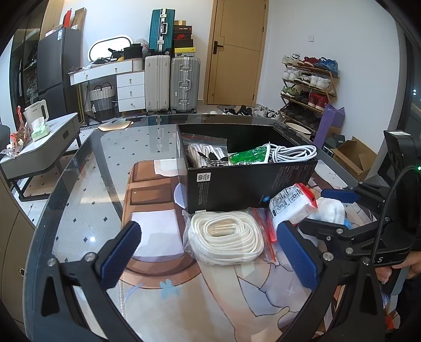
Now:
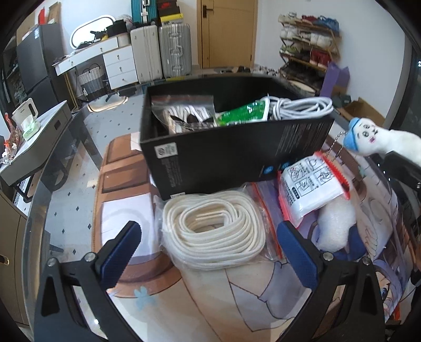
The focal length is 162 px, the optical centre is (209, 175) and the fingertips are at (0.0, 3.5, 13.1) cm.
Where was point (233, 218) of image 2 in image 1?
[241, 229]
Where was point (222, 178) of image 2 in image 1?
[233, 202]
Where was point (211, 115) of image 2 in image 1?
[226, 154]
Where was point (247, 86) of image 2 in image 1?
[253, 133]
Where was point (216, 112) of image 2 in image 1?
[228, 153]
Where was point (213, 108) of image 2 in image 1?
[226, 149]
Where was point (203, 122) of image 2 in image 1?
[220, 160]
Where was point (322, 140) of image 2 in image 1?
[307, 178]
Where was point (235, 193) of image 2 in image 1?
[242, 213]
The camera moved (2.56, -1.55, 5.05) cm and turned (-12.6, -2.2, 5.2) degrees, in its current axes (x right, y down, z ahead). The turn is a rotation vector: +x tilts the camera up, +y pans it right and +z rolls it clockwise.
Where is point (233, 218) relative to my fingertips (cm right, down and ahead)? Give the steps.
Same point in image 1: (241, 229)
Lens distortion: small
Corrected for the turn = (241, 229) rotated by (12.6, 2.2, -5.2) degrees = (249, 189)
Parallax in y = 189 - 218 = -29 px
Pixels from centre = 189 - 175 = 14 px
Depth = (focal length * move down - pixels from centre * move ahead) / parallax = (162 * (-1.55) - 14 * 5.05) / (-29) = (-251.1 - 70.7) / (-29) = -321.8 / (-29) = 11.1 cm
Right of the camera ≈ 1.7 cm
Down from the camera ≈ 3.1 cm
Offset = (right, down, depth) - fingertips = (1.7, 3.1, 11.1) - (0.0, 3.5, 13.1) = (1.7, -0.4, -2.0) cm
Between the fingers? yes
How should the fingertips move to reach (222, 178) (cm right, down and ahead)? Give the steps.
Same point in image 1: (233, 202)
Lens distortion: small
Corrected for the turn = (233, 202) rotated by (12.6, 2.2, -5.2) degrees = (240, 164)
Parallax in x = 240 - 222 = 18 px
Pixels from centre = 240 - 209 = 31 px
Depth = (focal length * move right - pixels from centre * move ahead) / parallax = (162 * 2.56 - 31 * 5.05) / 18 = (414.72 - 156.55) / 18 = 258.17 / 18 = 14.3 cm
Right of the camera = (x - centre x) * depth / focal length = (222 - 209) * 14.3 / 162 = 1.1 cm
Down from the camera = (y - centre y) * depth / focal length = (178 - 175) * 14.3 / 162 = 0.3 cm
Offset = (right, down, depth) - fingertips = (1.1, 0.3, 14.3) - (0.0, 3.5, 13.1) = (1.1, -3.2, 1.2) cm
Between the fingers? no
